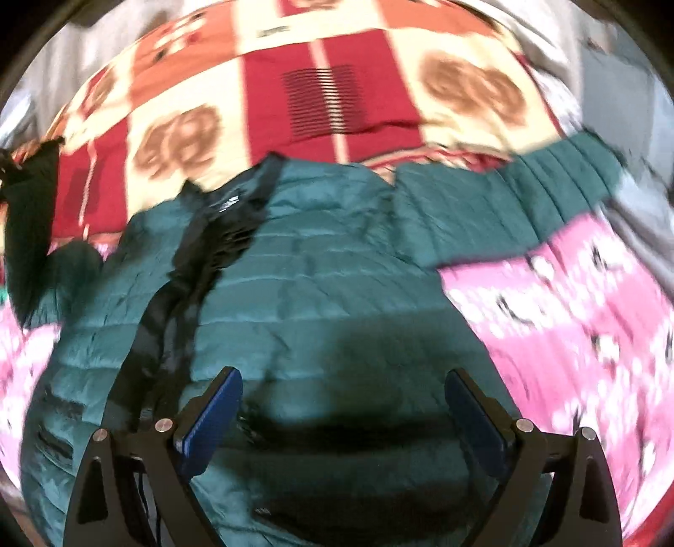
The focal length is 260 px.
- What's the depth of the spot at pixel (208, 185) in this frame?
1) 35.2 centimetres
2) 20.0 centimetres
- 1) 35.2 centimetres
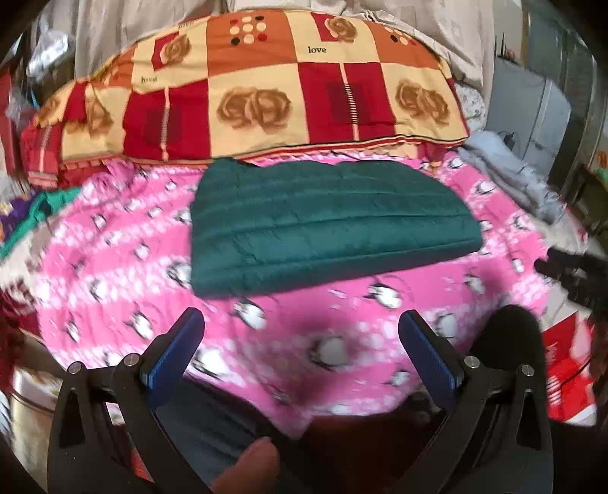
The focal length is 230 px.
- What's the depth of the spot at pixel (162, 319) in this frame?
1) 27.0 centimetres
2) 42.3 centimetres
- 1) 27.0 centimetres
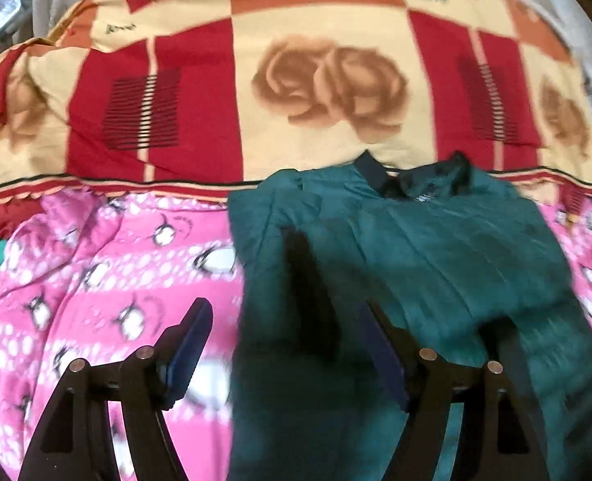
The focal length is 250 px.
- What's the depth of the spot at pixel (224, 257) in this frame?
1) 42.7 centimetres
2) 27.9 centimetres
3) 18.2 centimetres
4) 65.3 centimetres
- 2) 27.9 centimetres
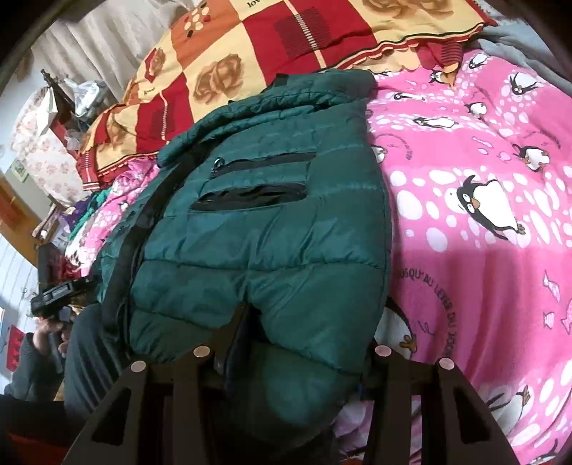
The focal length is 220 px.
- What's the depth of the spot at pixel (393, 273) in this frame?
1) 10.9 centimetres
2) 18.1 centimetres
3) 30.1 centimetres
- 1) 10.9 centimetres
